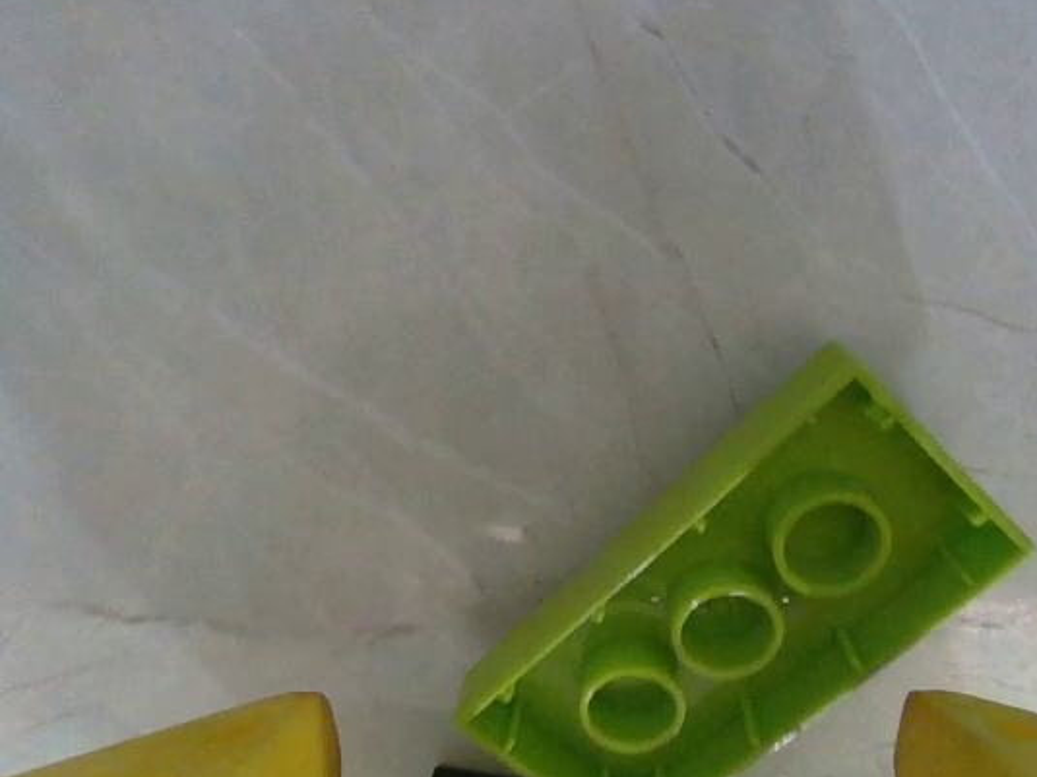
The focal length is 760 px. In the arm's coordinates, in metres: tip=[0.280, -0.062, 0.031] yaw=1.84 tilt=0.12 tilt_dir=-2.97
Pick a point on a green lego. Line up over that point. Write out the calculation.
Green lego: at (824, 535)
Spot straight below the gripper: (615, 717)
Error right in the image ≈ 0.024 m
Error up in the image ≈ 0.024 m
Image right, in the arm's axes = (cos(yaw), sin(yaw)) = (cos(1.84), sin(1.84)) = (-0.266, 0.964)
Image up, in the arm's axes = (-sin(yaw), cos(yaw)) = (-0.964, -0.266)
Move = error right * image right + error up * image up = 0.024 * (-0.266, 0.964) + 0.024 * (-0.964, -0.266) = (-0.030, 0.017) m
Goal = tip + move = (0.280, -0.062) + (-0.030, 0.017) = (0.250, -0.045) m
Distance to move = sqrt((-0.030)^2 + 0.017^2) = 0.034 m
Lined up already (within 0.02 m)? 0.034 >= 0.02, so no
